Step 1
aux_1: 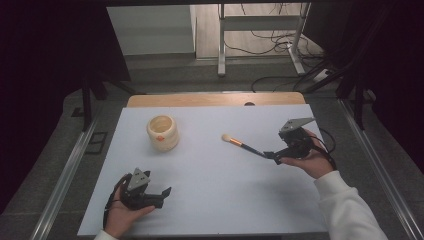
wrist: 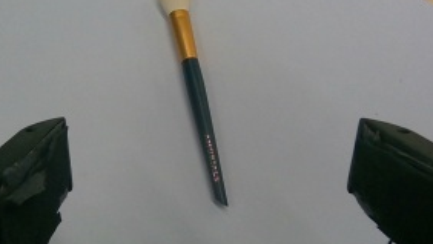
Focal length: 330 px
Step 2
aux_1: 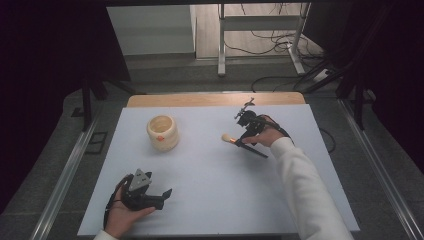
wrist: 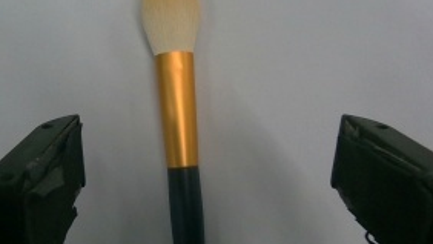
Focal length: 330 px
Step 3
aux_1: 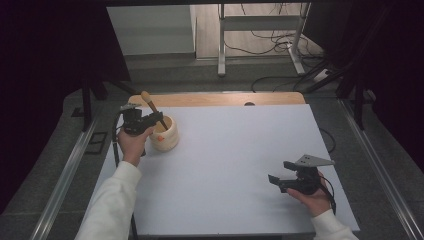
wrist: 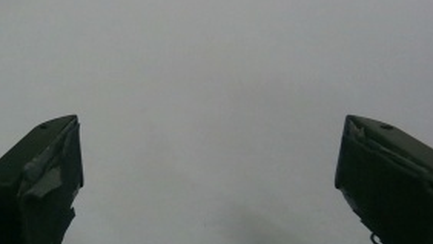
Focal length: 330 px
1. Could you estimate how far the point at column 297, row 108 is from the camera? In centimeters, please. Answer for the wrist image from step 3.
18.0 cm
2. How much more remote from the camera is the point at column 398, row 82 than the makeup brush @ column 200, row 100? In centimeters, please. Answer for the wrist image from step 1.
4.3 cm
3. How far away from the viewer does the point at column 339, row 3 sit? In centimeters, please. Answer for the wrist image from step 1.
29.6 cm
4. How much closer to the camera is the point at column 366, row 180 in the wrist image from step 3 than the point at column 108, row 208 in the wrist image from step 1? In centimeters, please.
10.9 cm
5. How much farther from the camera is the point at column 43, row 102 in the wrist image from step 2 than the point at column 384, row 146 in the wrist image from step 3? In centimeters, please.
5.2 cm
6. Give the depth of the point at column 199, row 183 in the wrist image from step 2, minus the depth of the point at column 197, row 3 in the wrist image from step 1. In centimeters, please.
-14.6 cm
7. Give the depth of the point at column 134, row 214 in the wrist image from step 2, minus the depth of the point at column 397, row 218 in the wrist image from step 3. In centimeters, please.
5.7 cm
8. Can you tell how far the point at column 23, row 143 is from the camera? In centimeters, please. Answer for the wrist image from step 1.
7.3 cm
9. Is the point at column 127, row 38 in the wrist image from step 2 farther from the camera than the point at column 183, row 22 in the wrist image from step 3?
no
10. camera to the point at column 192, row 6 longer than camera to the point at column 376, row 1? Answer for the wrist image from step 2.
no
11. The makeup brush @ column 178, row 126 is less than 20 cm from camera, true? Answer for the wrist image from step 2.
yes
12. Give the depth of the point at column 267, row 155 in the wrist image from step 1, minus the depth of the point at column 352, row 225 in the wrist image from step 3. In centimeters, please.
8.3 cm
